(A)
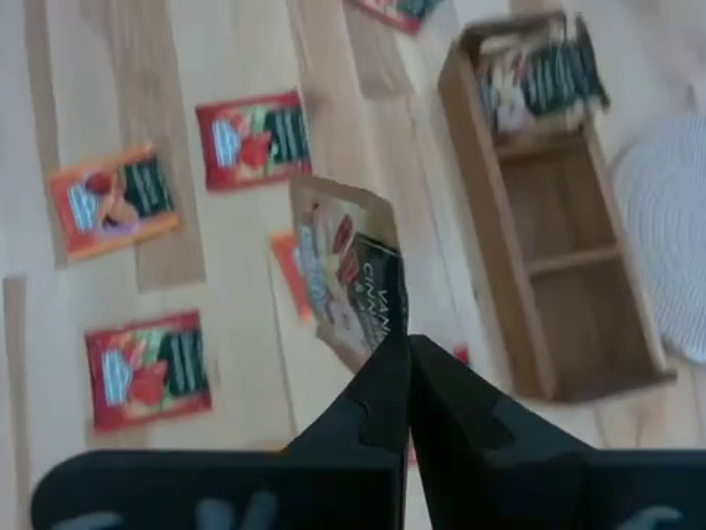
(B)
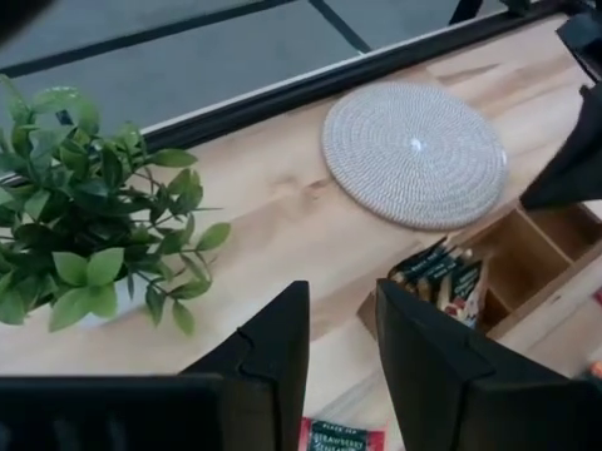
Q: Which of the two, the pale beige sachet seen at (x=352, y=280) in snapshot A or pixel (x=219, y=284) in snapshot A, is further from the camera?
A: pixel (x=219, y=284) in snapshot A
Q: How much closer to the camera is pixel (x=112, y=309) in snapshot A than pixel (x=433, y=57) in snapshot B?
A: 198mm
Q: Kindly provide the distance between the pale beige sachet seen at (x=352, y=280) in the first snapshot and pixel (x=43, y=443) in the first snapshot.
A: 282mm
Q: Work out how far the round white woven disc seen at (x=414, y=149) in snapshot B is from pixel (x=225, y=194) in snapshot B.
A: 200mm
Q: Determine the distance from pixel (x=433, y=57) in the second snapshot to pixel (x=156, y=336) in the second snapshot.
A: 458mm
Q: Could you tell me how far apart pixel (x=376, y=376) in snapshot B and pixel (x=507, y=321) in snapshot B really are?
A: 104mm
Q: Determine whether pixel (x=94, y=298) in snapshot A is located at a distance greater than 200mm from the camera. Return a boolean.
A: true
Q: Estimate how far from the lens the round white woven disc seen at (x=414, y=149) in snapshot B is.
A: 423mm
